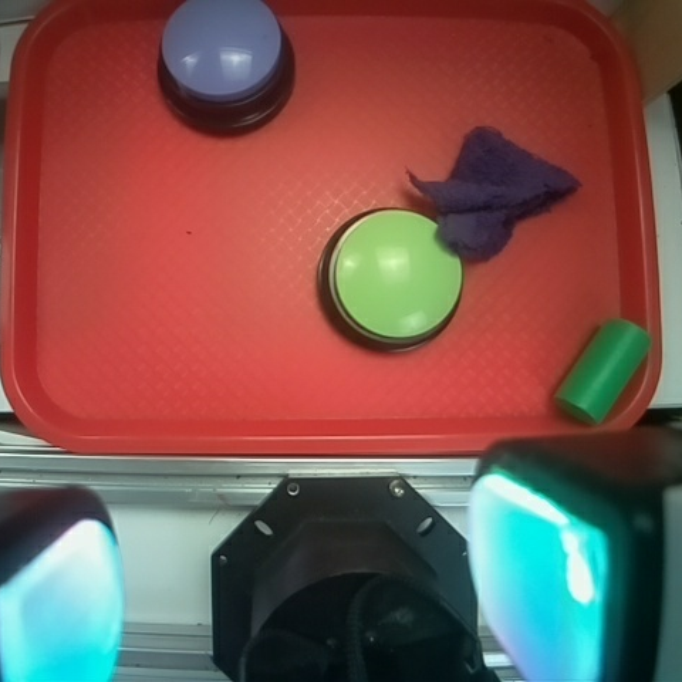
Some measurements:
How wide is the green cylinder, for grasping purposes? Reply in plain English.
It measures about 3 centimeters.
What's the overall length of the green cylinder? Reply in plain English.
It's about 6 centimeters long.
What distance separates the green cylinder at (614,354) from the cloth at (498,185)? Reply in plain English.
That's roughly 12 centimeters.
So how far away from us is the green cylinder in this picture? Reply in plain English.
The camera is 27 centimeters from the green cylinder.
